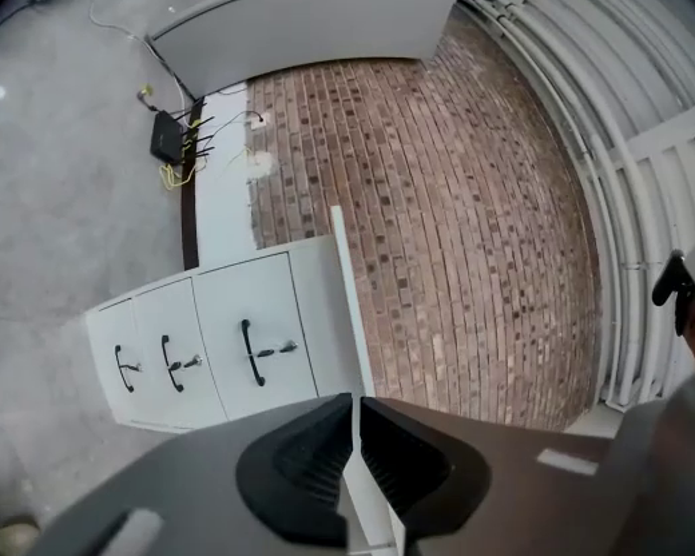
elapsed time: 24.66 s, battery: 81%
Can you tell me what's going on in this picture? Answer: A gripper with black jaws is held in front of a white drawer cabinet in a room, with a black box and cables nearby.
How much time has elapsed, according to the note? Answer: The elapsed time is 24.66 s.
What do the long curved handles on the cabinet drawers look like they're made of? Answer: They look like they're made of black metal or plastic.
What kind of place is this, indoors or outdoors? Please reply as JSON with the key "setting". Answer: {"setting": "indoors"}
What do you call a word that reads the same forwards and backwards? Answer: It's called a palindrome.
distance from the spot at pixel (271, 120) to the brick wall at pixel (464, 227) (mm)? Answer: 1155
